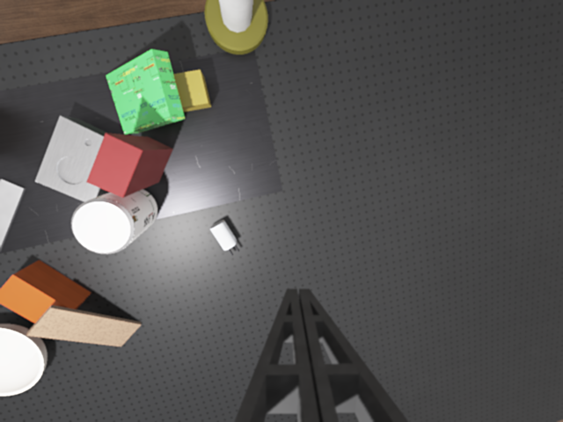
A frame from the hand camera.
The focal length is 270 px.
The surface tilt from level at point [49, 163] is 0°.
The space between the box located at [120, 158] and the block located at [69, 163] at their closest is 0.02 m.
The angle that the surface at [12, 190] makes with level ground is 1°.
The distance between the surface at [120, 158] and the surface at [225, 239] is 0.21 m.
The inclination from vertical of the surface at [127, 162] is 90°.
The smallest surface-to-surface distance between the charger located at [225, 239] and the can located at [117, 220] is 0.09 m.
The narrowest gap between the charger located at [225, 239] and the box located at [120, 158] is 0.11 m.
